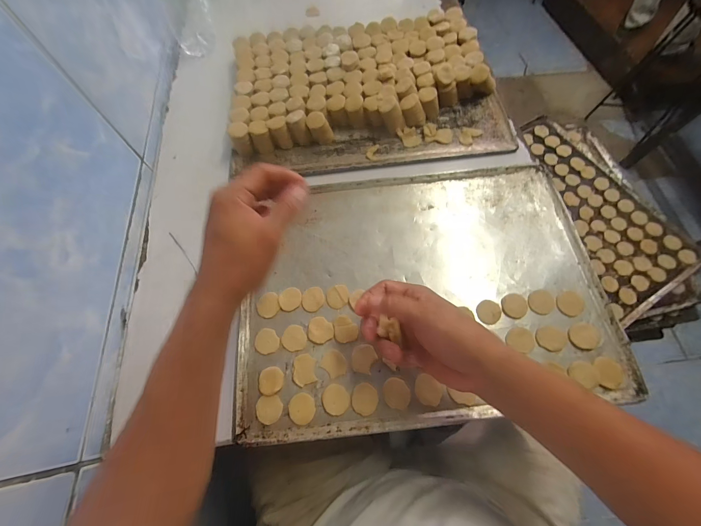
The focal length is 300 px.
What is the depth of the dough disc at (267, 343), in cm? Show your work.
Endpoints: (266, 327), (266, 354)
Actual size: about 3.3 cm
Size in pixels = 354 - 327 = 27 px
Distance from the camera = focal length * actual size / size in pixels = 300 * 3.3 / 27 = 36.7 cm
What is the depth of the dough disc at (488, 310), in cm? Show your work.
Endpoints: (475, 311), (501, 311)
Actual size: about 3.2 cm
Size in pixels = 501 - 475 = 26 px
Distance from the camera = focal length * actual size / size in pixels = 300 * 3.2 / 26 = 36.9 cm
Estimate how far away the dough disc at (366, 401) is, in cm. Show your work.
Endpoints: (365, 382), (365, 416)
Actual size: about 3.8 cm
Size in pixels = 416 - 382 = 34 px
Distance from the camera = focal length * actual size / size in pixels = 300 * 3.8 / 34 = 33.5 cm
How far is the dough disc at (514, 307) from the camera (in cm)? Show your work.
Endpoints: (501, 306), (528, 306)
Actual size: about 3.3 cm
Size in pixels = 528 - 501 = 27 px
Distance from the camera = focal length * actual size / size in pixels = 300 * 3.3 / 27 = 36.7 cm
